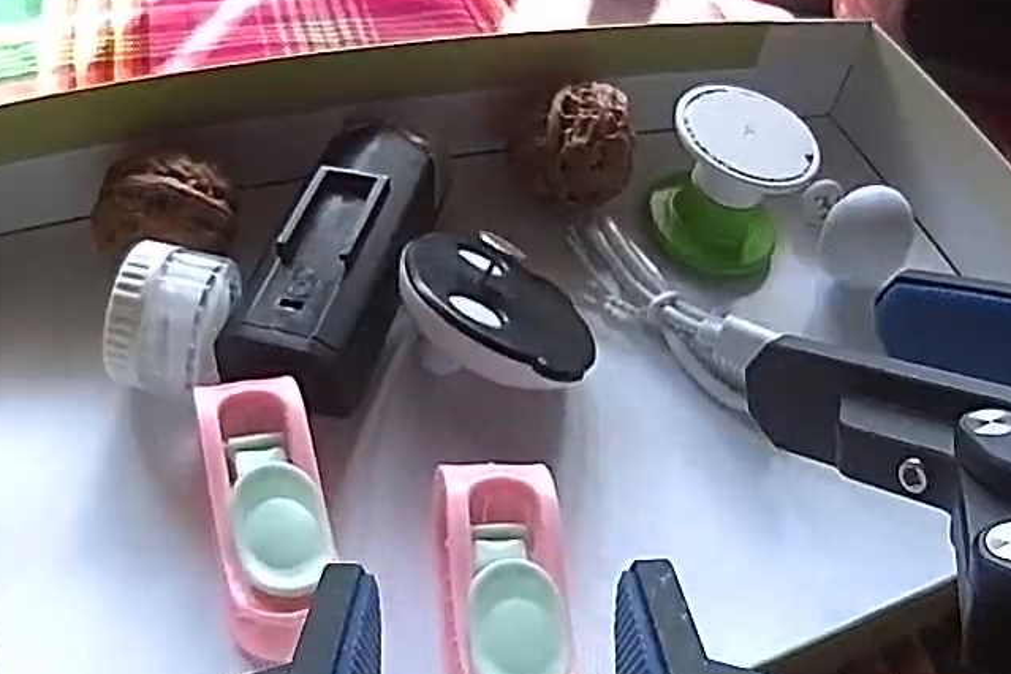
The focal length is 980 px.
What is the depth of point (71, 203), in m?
0.198
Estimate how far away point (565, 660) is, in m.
0.134
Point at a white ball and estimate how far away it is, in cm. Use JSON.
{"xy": [869, 234], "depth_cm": 21.4}
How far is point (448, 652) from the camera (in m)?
0.151
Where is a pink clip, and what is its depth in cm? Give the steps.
Pixel: (499, 535)
Edge pixels: (442, 612), (566, 599)
Size in the image = sqrt((566 - 442)^2 + (612 - 599)^2) = 125 px
Real size: about 1.8 cm
Depth = focal length * real size / size in the image = 980 * 1.8 / 125 = 14.1 cm
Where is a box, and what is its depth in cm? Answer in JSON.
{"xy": [78, 649], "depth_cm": 14.5}
